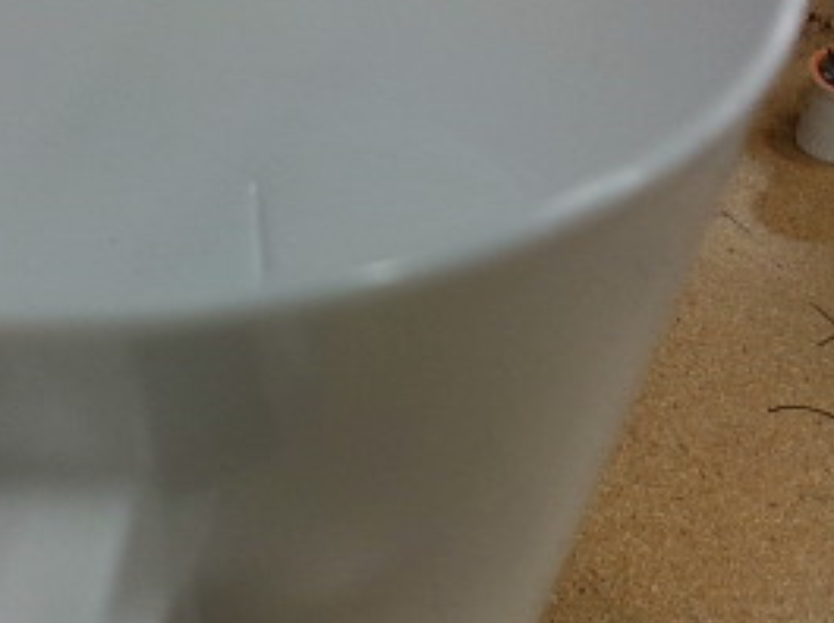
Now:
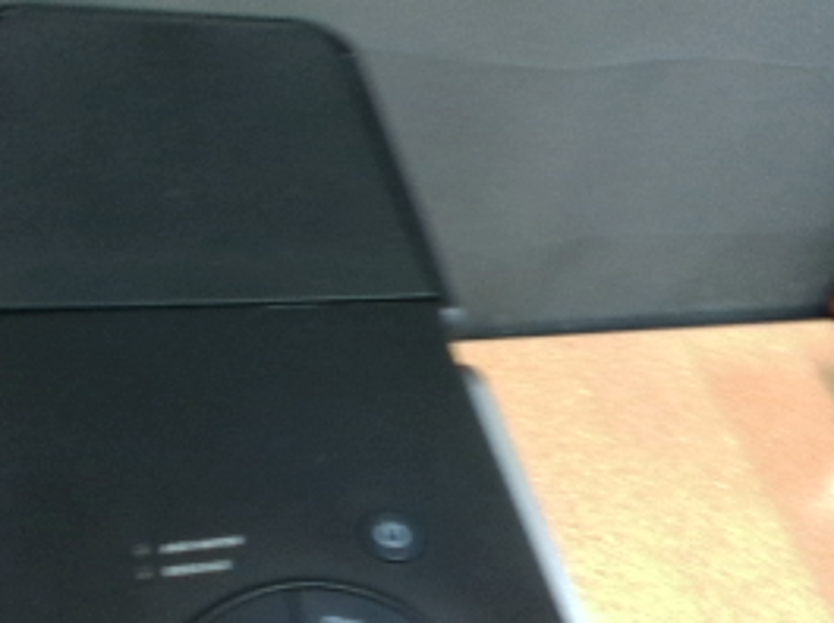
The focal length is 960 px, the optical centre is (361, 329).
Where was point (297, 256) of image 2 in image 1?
out of view
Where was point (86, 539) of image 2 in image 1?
out of view
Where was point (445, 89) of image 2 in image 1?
out of view
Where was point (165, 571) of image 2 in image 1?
out of view
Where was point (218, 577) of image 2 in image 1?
out of view
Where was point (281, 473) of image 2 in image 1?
out of view
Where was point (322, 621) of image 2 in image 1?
out of view
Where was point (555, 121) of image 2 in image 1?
out of view
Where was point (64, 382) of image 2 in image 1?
out of view
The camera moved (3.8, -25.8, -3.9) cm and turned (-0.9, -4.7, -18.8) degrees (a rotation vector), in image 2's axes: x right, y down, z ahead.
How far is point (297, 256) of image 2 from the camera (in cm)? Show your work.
In image 1: out of view, so can't triangulate
Depth by eye ≈ 24.8 cm
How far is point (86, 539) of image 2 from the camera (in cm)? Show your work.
In image 1: out of view, so can't triangulate
Depth by eye ≈ 18.4 cm
